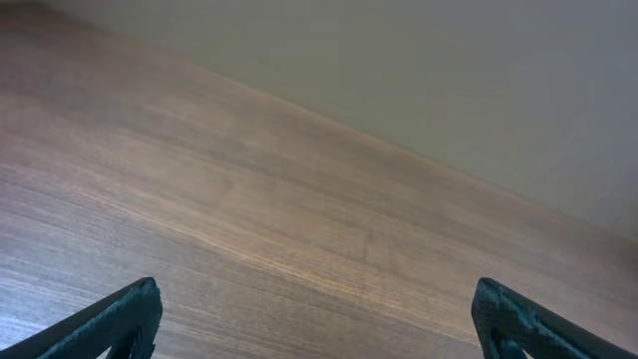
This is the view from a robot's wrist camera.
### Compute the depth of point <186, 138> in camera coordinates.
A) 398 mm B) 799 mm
A

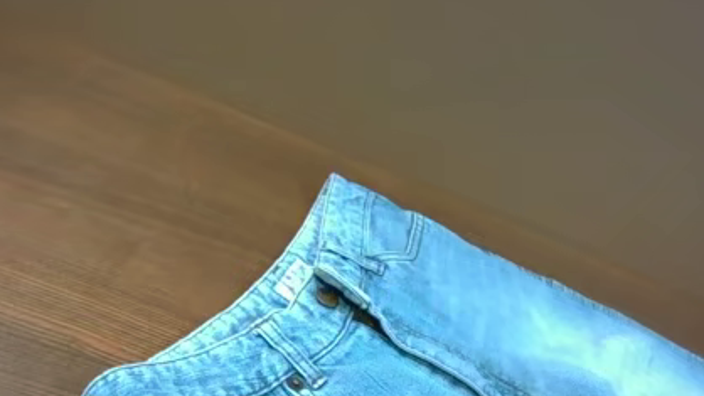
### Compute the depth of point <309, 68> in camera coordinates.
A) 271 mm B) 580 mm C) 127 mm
B

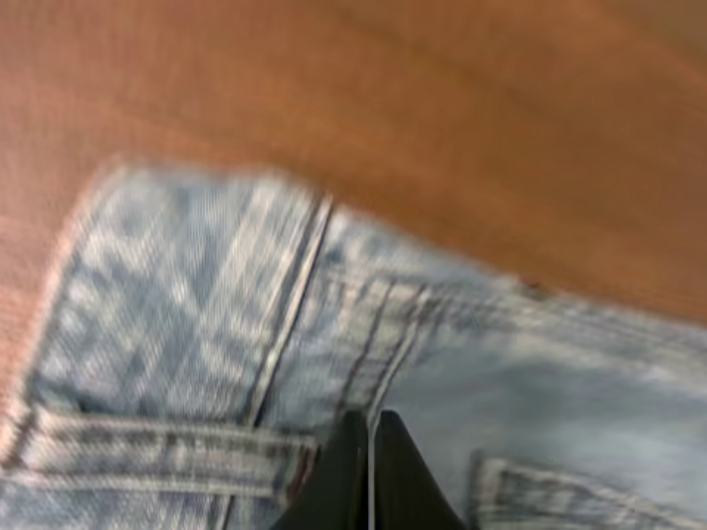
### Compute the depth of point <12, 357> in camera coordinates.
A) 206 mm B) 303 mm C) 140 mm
C

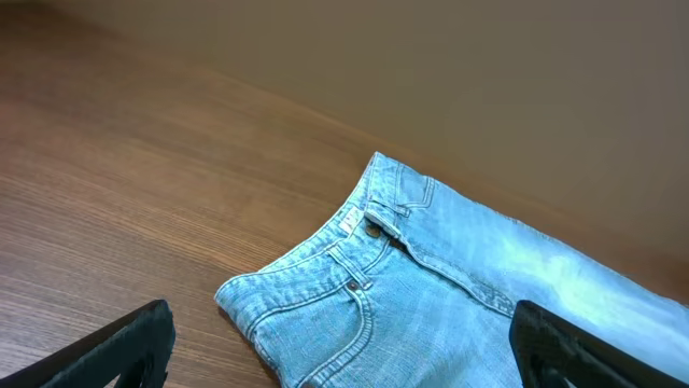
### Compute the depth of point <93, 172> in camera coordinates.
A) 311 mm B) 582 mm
A

